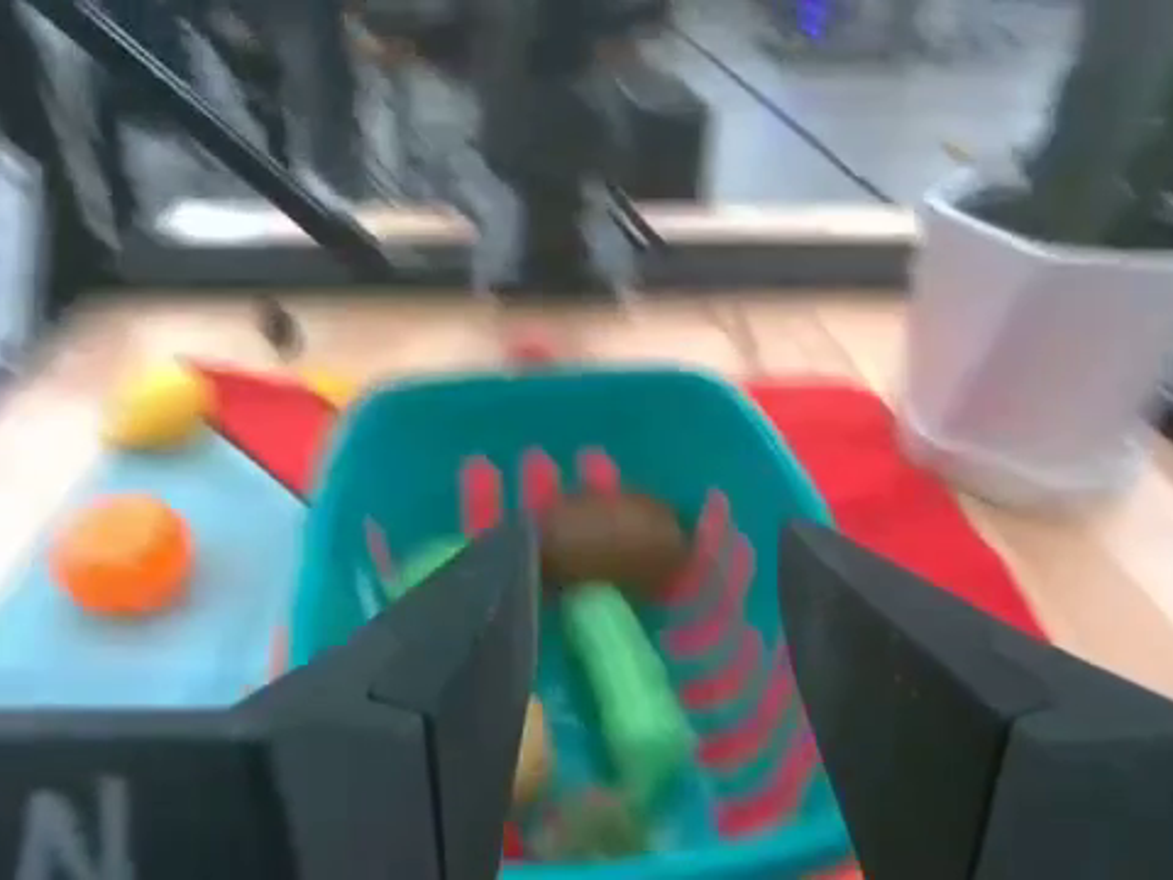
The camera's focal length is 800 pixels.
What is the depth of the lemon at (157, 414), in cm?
43.7
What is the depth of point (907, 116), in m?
4.02
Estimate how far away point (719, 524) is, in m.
0.33
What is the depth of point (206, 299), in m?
0.60
